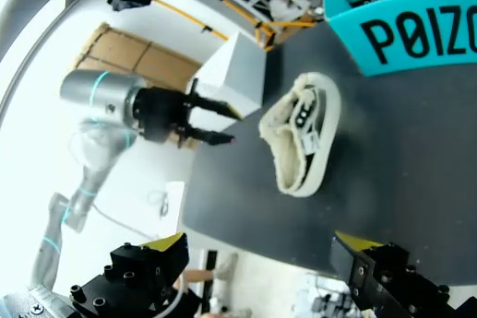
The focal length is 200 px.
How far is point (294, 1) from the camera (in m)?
1.618
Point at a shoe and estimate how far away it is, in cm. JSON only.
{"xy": [303, 133], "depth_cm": 31.5}
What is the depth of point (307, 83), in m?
0.355
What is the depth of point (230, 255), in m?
1.550
